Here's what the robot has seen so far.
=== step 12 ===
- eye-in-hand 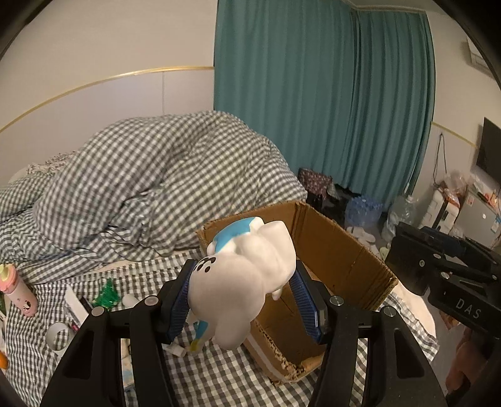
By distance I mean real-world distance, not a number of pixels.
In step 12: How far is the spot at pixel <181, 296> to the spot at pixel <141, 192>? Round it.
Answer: The segment joining the spot at pixel <181, 296> and the spot at pixel <141, 192> has a length of 0.38 m.
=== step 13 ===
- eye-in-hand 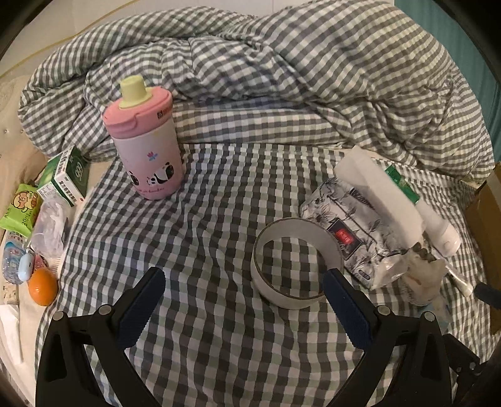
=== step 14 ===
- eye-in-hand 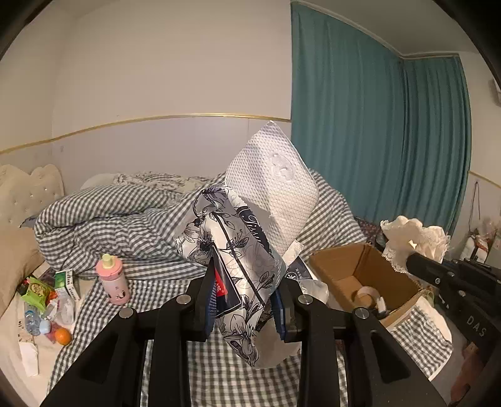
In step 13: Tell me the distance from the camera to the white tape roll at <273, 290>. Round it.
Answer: By my estimate, the white tape roll at <273, 290> is 0.14 m from the camera.
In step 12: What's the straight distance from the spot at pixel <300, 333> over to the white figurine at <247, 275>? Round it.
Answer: As the crow flies, the spot at pixel <300, 333> to the white figurine at <247, 275> is 0.30 m.
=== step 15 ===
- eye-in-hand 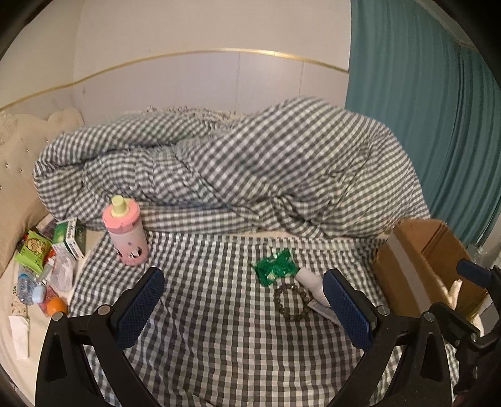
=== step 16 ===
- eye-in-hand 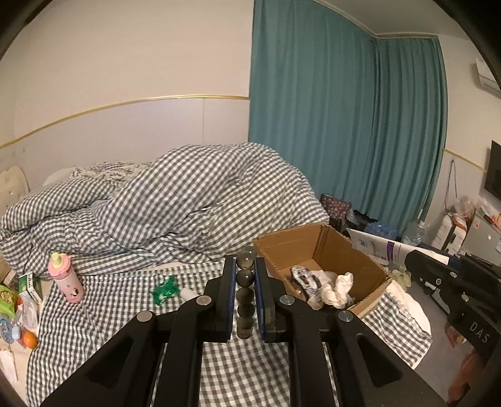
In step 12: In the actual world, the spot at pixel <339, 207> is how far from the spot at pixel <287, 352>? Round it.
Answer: The spot at pixel <339, 207> and the spot at pixel <287, 352> are 1.70 m apart.
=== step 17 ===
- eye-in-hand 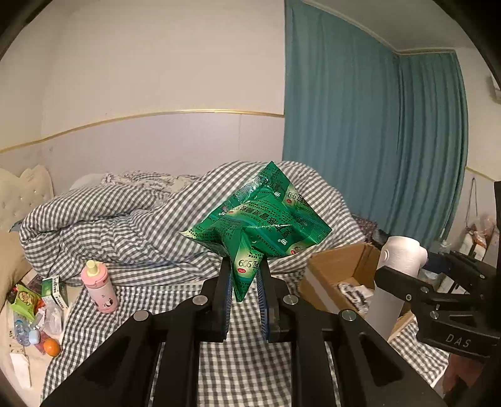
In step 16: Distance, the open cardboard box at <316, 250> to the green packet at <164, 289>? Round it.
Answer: Straight-line distance, the open cardboard box at <316, 250> to the green packet at <164, 289>: 0.45 m.
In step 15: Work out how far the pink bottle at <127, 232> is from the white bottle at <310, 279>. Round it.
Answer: A string stretched from the pink bottle at <127, 232> to the white bottle at <310, 279> would measure 0.36 m.
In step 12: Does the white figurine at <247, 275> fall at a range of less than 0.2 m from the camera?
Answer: Yes.
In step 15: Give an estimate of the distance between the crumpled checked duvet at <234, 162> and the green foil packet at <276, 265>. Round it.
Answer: From the crumpled checked duvet at <234, 162> to the green foil packet at <276, 265> it is 0.22 m.
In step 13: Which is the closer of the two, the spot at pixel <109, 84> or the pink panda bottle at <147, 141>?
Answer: Comparing how far the spot at pixel <109, 84> and the pink panda bottle at <147, 141> are from the camera, the nearer is the pink panda bottle at <147, 141>.
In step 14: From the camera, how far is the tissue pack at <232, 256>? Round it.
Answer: Seen from the camera, the tissue pack at <232, 256> lies at a depth of 0.09 m.
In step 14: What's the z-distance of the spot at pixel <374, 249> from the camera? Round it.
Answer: The z-distance from the camera to the spot at pixel <374, 249> is 0.48 m.
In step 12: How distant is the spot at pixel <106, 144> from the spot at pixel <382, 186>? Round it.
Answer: Taking depth into account, the spot at pixel <382, 186> and the spot at pixel <106, 144> are 2.23 m apart.
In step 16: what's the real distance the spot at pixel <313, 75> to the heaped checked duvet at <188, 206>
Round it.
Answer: The Euclidean distance from the spot at pixel <313, 75> to the heaped checked duvet at <188, 206> measures 1.59 m.
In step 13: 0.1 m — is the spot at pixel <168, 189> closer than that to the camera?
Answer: No.
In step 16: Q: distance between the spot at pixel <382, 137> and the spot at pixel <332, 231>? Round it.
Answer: A straight line from the spot at pixel <382, 137> to the spot at pixel <332, 231> would be 2.02 m long.
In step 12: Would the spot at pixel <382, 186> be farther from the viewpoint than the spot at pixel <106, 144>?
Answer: Yes.
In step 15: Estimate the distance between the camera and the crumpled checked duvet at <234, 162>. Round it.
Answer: The camera sees the crumpled checked duvet at <234, 162> at a depth of 0.37 m.
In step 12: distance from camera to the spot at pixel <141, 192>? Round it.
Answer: The spot at pixel <141, 192> appears at a camera distance of 0.39 m.
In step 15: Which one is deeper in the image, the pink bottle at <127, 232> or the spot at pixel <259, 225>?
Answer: Of the spot at pixel <259, 225> and the pink bottle at <127, 232>, the more distant from the viewpoint is the spot at pixel <259, 225>.
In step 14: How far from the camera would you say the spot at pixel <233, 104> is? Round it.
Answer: The spot at pixel <233, 104> is at a depth of 1.19 m.
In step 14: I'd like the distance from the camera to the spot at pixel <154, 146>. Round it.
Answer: The estimated depth of the spot at pixel <154, 146> from the camera is 1.19 m.
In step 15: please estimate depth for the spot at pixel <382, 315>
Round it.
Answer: Measured from the camera, the spot at pixel <382, 315> is 0.06 m away.
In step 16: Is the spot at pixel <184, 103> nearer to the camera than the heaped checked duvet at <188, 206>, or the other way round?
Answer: Of the heaped checked duvet at <188, 206> and the spot at pixel <184, 103>, the shallower in depth is the heaped checked duvet at <188, 206>.
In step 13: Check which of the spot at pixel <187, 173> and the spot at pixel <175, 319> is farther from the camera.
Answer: For the spot at pixel <187, 173> versus the spot at pixel <175, 319>, the deeper object is the spot at pixel <187, 173>.
